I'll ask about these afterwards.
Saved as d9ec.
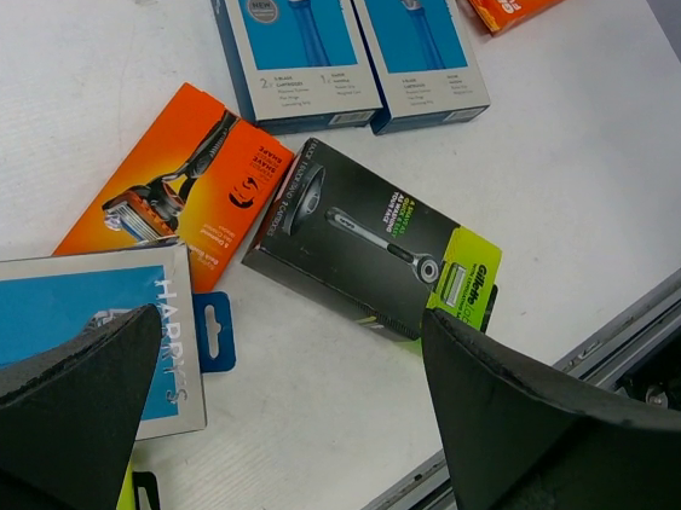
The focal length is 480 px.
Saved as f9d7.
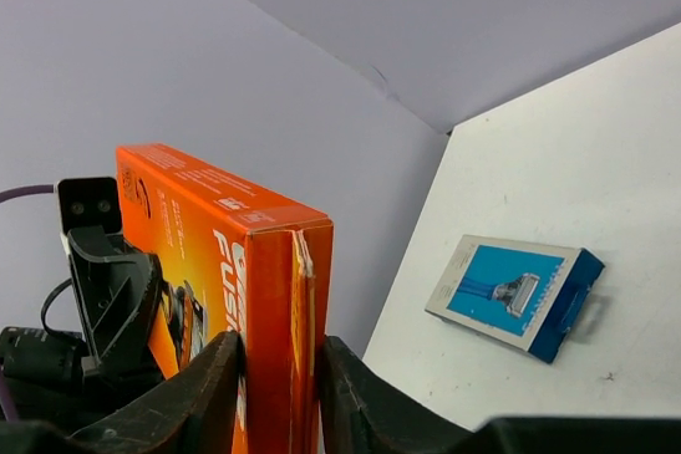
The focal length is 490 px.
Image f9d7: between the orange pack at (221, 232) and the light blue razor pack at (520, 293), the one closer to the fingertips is the orange pack.
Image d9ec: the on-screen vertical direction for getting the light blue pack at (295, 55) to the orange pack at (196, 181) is down
